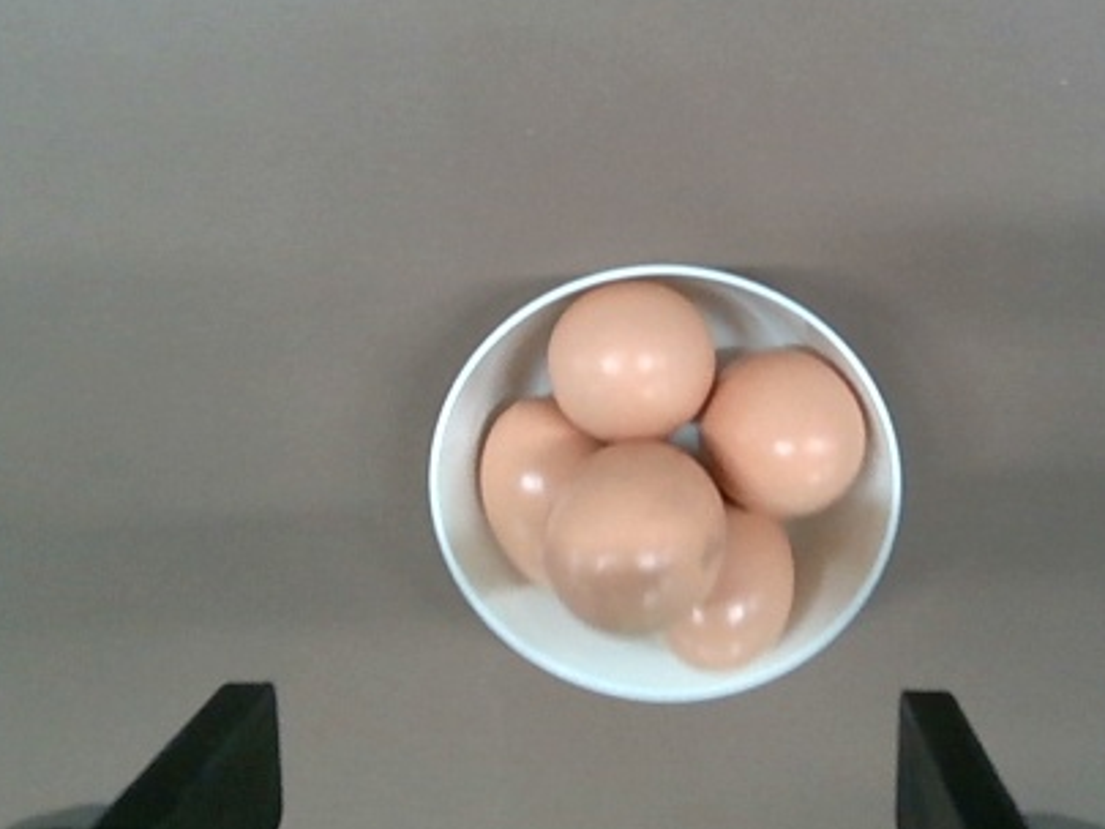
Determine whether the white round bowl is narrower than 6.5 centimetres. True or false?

False

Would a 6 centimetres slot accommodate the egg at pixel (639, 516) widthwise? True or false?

True

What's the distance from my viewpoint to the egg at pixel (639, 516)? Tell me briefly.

Looking through the camera, the egg at pixel (639, 516) is about 23.3 centimetres away.

